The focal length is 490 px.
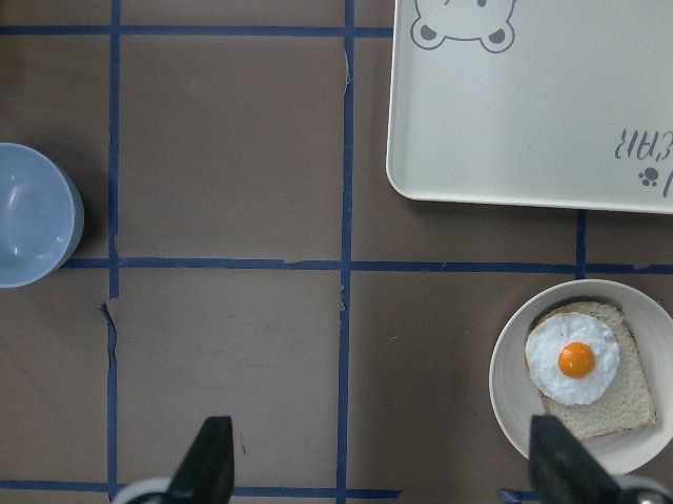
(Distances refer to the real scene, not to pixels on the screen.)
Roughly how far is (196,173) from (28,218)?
178mm

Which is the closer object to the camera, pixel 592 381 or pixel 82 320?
pixel 592 381

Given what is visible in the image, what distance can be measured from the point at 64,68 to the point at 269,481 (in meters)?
0.478

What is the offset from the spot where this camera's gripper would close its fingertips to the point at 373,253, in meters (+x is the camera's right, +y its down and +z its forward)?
(0.023, -0.058, 0.343)

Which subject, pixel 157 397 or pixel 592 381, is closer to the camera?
pixel 592 381

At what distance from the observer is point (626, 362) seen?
1.587 feet

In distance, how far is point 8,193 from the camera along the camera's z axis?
49.7 cm

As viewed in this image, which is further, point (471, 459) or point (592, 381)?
point (471, 459)

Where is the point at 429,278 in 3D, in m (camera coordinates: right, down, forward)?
(0.093, 0.026, 0.503)

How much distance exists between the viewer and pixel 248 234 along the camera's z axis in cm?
50.4

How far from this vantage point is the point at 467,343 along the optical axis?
504 millimetres

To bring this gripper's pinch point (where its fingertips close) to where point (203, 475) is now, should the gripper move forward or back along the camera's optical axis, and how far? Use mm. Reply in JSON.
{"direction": "back", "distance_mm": 43}

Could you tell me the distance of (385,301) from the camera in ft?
1.654

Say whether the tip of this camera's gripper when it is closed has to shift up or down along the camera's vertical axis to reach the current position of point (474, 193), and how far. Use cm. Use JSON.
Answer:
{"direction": "up", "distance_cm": 11.9}

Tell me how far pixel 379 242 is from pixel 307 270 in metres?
0.079

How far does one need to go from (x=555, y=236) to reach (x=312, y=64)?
30.5 centimetres

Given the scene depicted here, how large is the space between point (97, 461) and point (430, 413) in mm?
353

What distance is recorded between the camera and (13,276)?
476 millimetres

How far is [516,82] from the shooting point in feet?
1.627

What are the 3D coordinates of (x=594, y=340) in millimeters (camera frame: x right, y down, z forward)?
(249, 85, 476)

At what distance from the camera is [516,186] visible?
1.634 feet

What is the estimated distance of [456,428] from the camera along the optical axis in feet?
1.661

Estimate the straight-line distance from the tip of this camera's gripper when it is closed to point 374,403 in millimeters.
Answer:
361

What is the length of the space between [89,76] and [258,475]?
45.0 centimetres

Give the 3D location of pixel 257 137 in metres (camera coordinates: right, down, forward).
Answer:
(-0.085, -0.121, 0.502)
